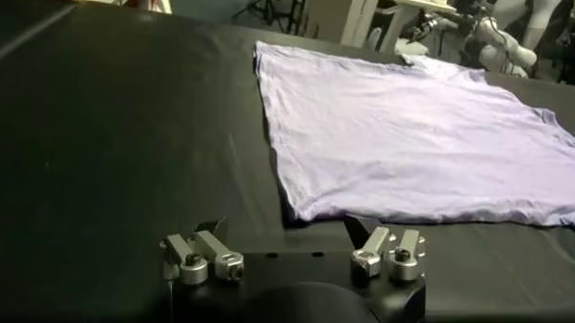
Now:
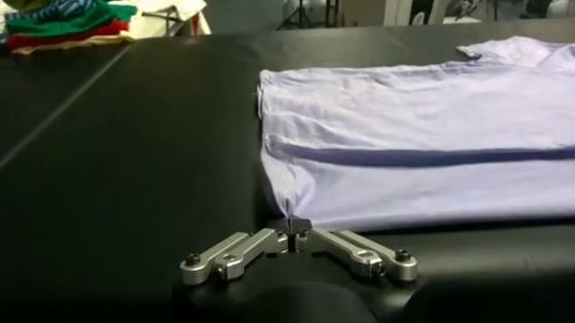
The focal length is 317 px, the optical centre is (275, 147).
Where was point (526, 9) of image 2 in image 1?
[464, 48]
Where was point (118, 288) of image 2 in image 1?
[20, 306]
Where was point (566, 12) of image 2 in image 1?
[494, 60]
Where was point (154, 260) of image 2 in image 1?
[69, 274]
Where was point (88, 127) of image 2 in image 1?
[9, 100]
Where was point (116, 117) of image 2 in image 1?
[46, 93]
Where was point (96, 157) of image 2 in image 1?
[14, 139]
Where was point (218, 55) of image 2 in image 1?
[174, 40]
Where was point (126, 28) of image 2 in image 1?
out of view
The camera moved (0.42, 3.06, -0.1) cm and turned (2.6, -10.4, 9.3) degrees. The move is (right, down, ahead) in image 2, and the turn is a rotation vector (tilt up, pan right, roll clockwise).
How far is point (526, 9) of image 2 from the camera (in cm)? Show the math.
In image 1: (464, 48)
Lens distortion: small
With the camera's turn undone = (464, 48) rotated by (-2.6, 10.4, -9.3) degrees = (527, 14)
Parallax in y = 14 - 9 = 5 px, too small to triangulate
Depth ≈ 188.9 cm
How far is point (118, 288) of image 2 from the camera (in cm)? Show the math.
In image 1: (20, 306)
Lens distortion: small
With the camera's turn undone = (20, 306) rotated by (-2.6, 10.4, -9.3) degrees = (125, 337)
Parallax in y = 337 - 288 = 49 px
Pixels from centre = 337 - 147 = 190 px
Depth = (focal length · move down - pixels from centre · move ahead) / parallax = (317 · 3.06 - 190 · (-0.1)) / 49 = (970.02 - (-19)) / 49 = 989.02 / 49 = 20.2 cm
